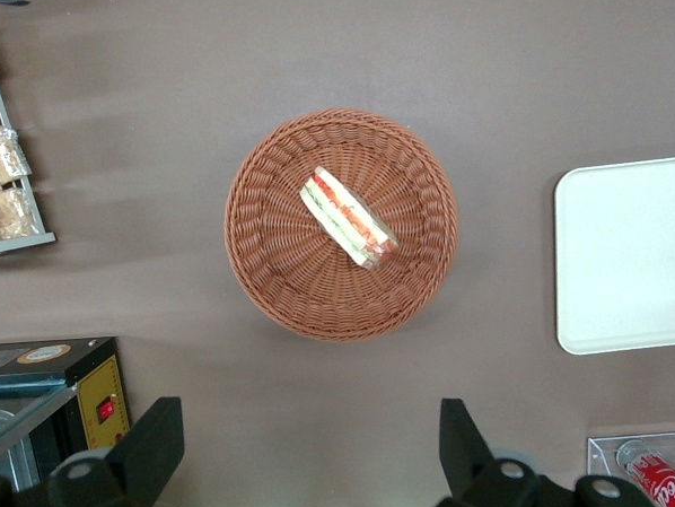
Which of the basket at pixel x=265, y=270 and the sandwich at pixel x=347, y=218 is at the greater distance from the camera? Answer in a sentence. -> It would be the basket.
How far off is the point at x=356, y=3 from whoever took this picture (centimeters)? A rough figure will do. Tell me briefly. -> About 55 cm from the camera.
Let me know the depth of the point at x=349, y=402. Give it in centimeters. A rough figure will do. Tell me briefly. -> About 65 cm.
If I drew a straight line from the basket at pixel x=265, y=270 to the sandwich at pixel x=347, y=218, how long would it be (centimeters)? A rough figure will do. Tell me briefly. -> Best guess: 16 cm.
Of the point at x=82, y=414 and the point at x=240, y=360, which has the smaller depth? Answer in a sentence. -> The point at x=82, y=414 is closest.
